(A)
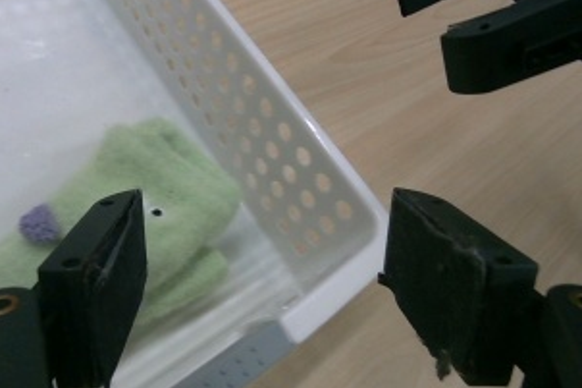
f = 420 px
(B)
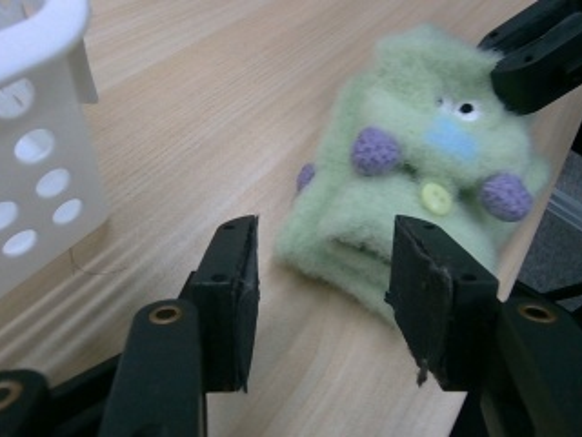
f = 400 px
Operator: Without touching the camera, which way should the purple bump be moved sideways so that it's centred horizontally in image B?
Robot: left
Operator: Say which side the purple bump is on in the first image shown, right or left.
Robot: left
